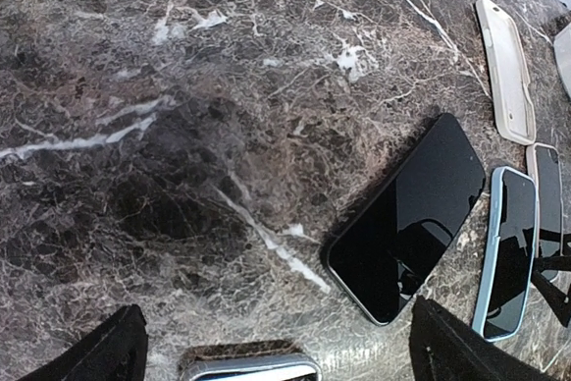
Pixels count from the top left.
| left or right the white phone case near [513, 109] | right |
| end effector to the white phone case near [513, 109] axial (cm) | 21 |
